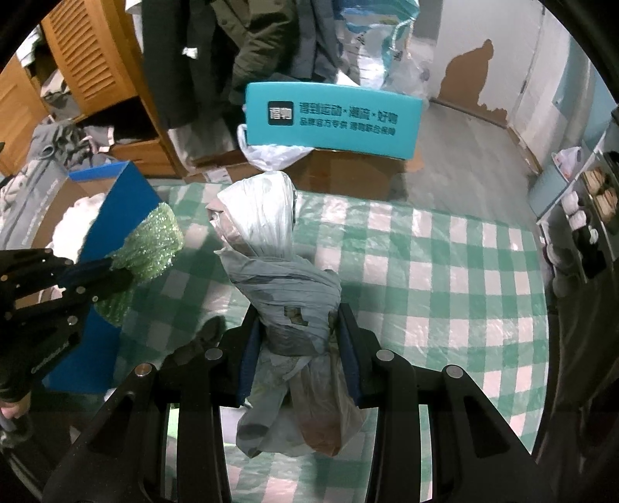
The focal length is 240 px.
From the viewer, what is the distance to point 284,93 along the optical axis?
1.224 ft

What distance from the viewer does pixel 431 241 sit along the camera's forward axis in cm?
28.1

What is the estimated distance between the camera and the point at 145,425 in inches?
1.65

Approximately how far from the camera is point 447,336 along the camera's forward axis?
9.23 inches

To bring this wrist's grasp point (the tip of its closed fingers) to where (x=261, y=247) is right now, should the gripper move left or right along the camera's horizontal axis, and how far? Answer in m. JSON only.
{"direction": "left", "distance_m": 0.018}

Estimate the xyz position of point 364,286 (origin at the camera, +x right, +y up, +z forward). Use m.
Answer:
(0.076, -0.042, 0.271)

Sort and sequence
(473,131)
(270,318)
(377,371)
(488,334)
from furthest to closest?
(473,131)
(488,334)
(270,318)
(377,371)

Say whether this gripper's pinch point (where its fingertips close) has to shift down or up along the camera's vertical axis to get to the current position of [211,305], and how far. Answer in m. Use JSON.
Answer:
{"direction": "down", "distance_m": 0.029}

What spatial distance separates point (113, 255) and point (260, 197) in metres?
0.138

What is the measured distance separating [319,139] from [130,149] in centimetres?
81.6

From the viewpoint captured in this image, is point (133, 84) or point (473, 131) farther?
point (473, 131)

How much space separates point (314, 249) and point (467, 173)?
0.963 meters

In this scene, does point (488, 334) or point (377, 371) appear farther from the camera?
point (488, 334)

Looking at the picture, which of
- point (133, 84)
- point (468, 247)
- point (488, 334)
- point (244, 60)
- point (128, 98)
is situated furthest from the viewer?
point (128, 98)

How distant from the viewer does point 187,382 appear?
0.199ft

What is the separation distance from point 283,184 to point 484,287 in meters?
0.306

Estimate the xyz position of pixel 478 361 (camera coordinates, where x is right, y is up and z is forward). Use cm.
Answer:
(22.2, -13.8, 21.0)

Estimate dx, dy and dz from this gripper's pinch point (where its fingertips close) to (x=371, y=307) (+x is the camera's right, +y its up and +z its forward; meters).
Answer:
(0.082, -0.029, 0.132)

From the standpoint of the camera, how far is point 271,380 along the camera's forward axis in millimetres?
117

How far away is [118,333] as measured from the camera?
240 mm

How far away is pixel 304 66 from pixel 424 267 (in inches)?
16.55

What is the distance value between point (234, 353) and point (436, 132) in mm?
1310

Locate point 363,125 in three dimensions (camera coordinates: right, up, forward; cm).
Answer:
(12.0, 23.7, 39.6)

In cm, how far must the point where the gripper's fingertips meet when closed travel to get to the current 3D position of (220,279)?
17.8

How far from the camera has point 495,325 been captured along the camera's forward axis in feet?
0.734

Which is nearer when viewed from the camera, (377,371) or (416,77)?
(377,371)

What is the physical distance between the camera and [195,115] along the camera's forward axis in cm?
49.3
